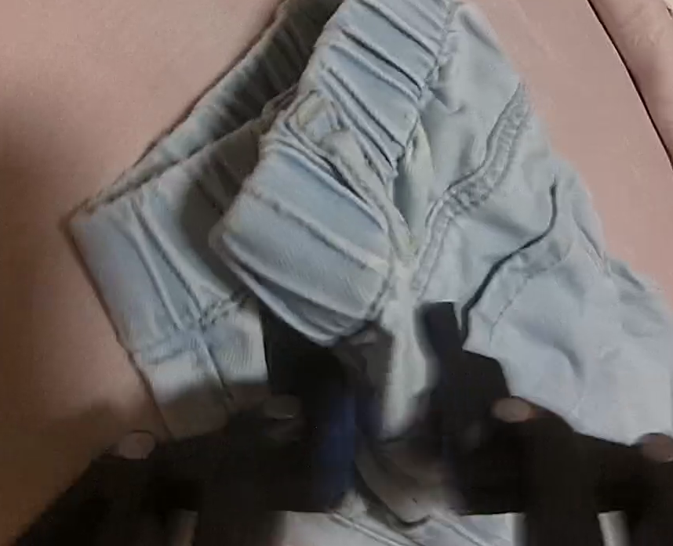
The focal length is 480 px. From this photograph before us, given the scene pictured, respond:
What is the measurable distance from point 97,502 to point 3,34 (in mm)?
94

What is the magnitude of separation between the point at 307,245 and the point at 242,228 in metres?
0.012

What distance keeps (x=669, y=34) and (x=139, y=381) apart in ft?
1.642

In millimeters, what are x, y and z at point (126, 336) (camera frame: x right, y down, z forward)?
(-44, 14, 94)

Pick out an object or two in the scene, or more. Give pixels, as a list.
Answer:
- light blue pants [405,123]
- pink bed sheet [13,37]

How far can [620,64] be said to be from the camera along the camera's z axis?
35.3cm

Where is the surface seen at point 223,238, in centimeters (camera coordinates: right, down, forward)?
(-2.1, -0.6, 8.6)

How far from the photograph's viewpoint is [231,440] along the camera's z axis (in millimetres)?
74

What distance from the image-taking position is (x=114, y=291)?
9.2 cm

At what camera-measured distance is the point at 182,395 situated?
97mm

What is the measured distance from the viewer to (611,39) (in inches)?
13.44

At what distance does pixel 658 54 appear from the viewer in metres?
0.330

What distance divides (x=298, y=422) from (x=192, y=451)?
0.018m

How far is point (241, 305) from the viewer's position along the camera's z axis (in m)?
0.097

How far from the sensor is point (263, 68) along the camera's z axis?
4.44 inches
